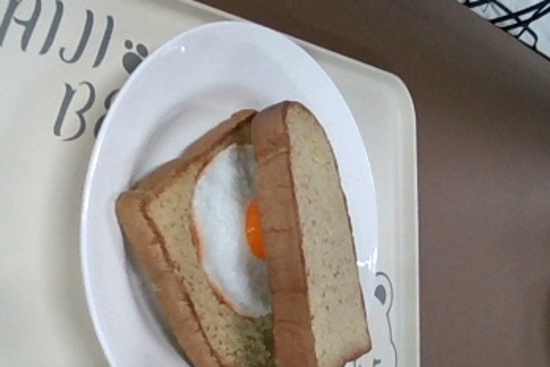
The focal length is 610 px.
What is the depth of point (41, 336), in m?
0.279
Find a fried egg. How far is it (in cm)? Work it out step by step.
Location: (226, 214)
Opposite edges: (219, 153), (237, 311)
Size in the image = sqrt((237 - 219)^2 + (311 - 153)^2) = 159 px
Physical size: about 8.0 cm
Distance = focal length * physical size / size in the image = 610 * 8.0 / 159 = 30.7 cm
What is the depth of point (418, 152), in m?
0.527
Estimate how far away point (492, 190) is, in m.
0.626
